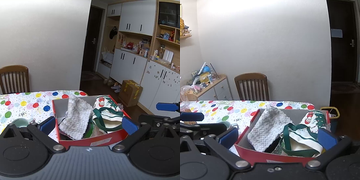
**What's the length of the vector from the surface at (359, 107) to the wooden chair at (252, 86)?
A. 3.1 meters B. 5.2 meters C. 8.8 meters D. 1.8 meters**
D

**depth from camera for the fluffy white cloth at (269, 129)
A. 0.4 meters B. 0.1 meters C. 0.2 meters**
A

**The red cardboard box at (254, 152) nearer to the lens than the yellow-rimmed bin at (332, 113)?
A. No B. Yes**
B

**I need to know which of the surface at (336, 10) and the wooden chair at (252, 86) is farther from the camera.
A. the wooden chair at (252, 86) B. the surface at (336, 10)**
B

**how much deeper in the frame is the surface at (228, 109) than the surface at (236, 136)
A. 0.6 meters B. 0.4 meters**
A

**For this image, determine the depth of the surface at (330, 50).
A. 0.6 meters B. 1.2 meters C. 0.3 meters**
B

